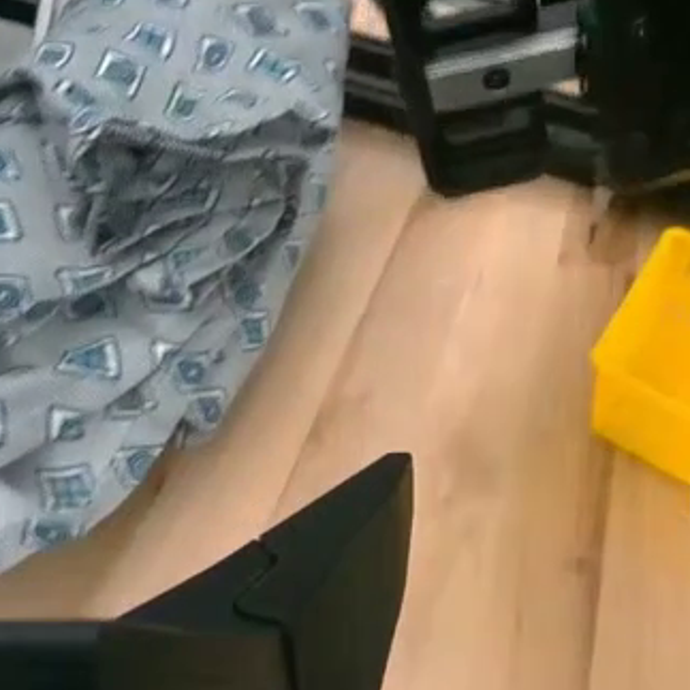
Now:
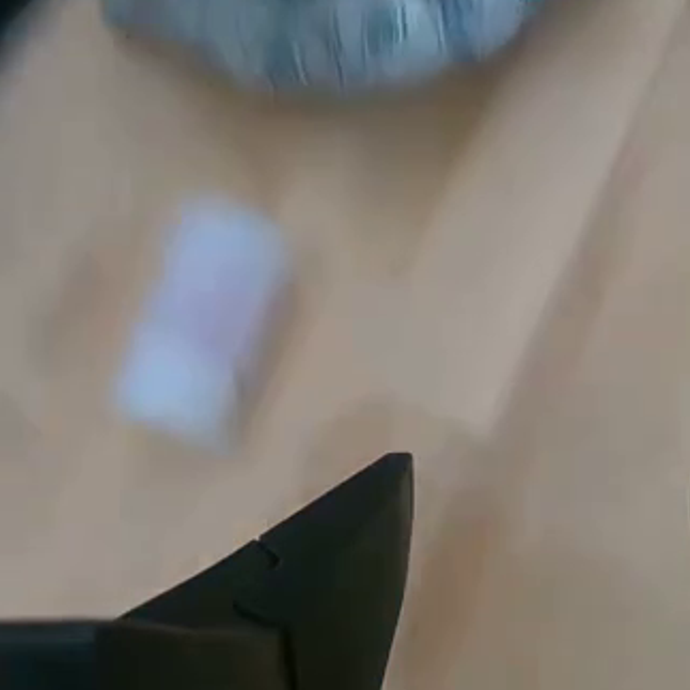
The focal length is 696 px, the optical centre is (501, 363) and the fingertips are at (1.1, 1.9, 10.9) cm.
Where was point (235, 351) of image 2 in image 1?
out of view
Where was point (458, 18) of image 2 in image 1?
[67, 504]
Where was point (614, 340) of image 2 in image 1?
out of view
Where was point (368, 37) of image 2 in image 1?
out of view
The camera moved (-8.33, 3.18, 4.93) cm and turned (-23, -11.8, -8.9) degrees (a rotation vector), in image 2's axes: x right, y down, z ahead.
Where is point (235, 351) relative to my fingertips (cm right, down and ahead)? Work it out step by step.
Match in image 1: out of view, so can't triangulate
Estimated depth ≈ 19.4 cm
Right of the camera = (x - centre x) * depth / focal length = (235 - 501) * 19.4 / 696 = -7.4 cm
Down from the camera = (y - centre y) * depth / focal length = (351 - 363) * 19.4 / 696 = -0.3 cm
From the fingertips = (right, down, depth) - fingertips = (-7.4, -0.3, 19.4) - (1.1, 1.9, 10.9) = (-8.5, -2.2, 8.5) cm
Between the fingers? no
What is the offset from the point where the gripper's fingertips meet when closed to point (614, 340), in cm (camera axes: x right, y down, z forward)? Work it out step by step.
Match in image 1: out of view, so can't triangulate
Estimated depth ≈ 21.9 cm
Right of the camera = (x - centre x) * depth / focal length = (614 - 501) * 21.9 / 696 = 3.6 cm
Down from the camera = (y - centre y) * depth / focal length = (340 - 363) * 21.9 / 696 = -0.7 cm
From the fingertips = (right, down, depth) - fingertips = (3.6, -0.7, 21.9) - (1.1, 1.9, 10.9) = (2.5, -2.6, 11.0) cm
Between the fingers? no
